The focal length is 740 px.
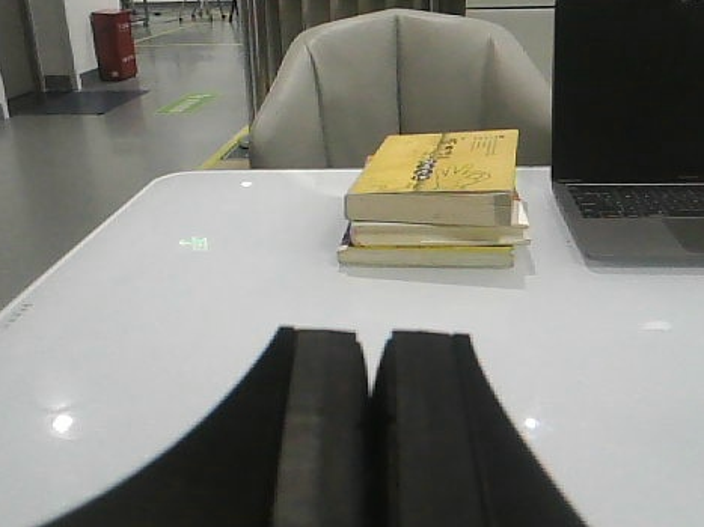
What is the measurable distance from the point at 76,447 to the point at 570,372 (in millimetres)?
303

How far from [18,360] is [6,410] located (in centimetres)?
6.3

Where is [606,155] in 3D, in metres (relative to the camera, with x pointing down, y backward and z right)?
(-0.117, -0.791, 0.276)

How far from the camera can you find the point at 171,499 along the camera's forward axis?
7.5 cm

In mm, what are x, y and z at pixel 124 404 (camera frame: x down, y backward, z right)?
(87, -474, -142)

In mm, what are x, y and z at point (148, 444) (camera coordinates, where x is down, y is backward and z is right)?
(103, -436, -116)

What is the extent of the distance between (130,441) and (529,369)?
0.25m

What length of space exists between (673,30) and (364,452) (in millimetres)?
785

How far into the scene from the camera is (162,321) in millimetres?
574

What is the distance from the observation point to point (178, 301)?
605 mm

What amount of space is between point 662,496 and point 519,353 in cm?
14.7

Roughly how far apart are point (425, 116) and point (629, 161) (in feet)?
1.45

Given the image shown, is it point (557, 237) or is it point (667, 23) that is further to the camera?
point (667, 23)

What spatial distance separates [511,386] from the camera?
0.47 metres

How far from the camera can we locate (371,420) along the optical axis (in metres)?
0.10

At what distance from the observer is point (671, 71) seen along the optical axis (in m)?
0.76

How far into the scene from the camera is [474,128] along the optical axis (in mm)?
1150

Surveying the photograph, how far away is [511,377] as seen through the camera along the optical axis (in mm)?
480

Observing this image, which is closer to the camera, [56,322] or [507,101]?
[56,322]

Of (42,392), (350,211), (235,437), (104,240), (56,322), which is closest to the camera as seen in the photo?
(235,437)

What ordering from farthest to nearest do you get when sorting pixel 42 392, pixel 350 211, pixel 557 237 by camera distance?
pixel 557 237, pixel 350 211, pixel 42 392

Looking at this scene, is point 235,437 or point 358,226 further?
point 358,226

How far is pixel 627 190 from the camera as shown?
77.1 centimetres
